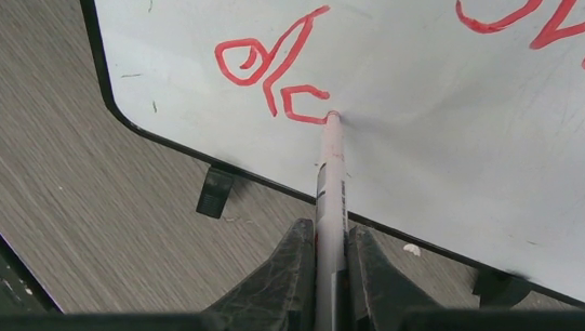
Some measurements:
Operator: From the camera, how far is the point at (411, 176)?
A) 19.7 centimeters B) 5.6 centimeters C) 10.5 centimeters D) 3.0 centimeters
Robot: A
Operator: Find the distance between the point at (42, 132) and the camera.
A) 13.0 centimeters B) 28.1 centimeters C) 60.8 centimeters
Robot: B
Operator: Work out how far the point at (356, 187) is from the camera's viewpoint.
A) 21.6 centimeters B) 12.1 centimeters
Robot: A
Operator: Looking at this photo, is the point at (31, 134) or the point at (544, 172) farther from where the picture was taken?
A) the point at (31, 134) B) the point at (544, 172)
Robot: A
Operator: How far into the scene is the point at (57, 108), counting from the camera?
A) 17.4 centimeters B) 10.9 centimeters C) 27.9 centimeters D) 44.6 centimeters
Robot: C
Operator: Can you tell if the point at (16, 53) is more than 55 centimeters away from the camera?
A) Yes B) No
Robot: B
